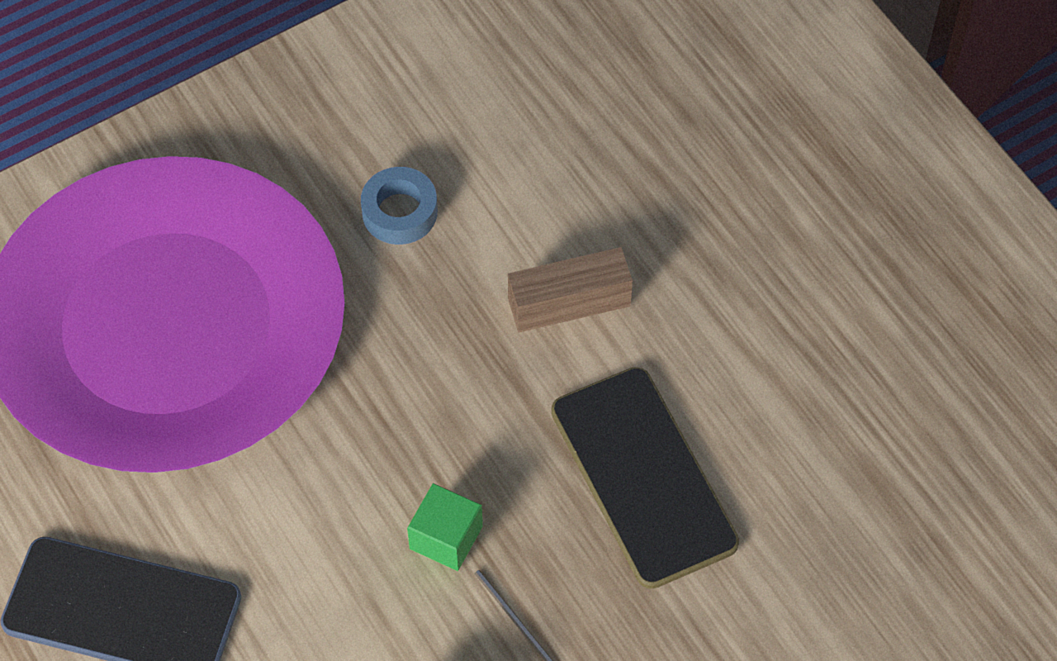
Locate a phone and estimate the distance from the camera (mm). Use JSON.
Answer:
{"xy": [118, 606], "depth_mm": 1513}

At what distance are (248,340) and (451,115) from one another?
23.7 cm

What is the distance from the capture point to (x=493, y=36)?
68.82 inches

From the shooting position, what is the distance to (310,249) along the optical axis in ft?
5.363

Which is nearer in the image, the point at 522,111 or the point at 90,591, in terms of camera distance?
the point at 90,591

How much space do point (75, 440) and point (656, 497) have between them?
39.4cm

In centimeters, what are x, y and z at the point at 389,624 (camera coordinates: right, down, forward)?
(-9.1, 19.3, 151.6)

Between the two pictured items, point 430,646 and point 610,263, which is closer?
point 430,646

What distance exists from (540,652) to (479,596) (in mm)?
57

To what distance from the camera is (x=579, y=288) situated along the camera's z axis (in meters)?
1.598

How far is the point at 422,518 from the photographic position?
151.3 centimetres

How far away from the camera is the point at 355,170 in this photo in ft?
5.542

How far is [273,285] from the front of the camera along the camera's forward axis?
163.5 cm

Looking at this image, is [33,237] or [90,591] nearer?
[90,591]

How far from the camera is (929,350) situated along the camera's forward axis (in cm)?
161.5

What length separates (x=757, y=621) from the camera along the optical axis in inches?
59.68

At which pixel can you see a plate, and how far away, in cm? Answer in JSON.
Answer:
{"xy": [165, 314], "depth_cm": 162.6}

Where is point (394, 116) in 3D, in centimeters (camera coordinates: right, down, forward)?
(-10.0, -15.8, 171.2)

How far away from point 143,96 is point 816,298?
108.2cm
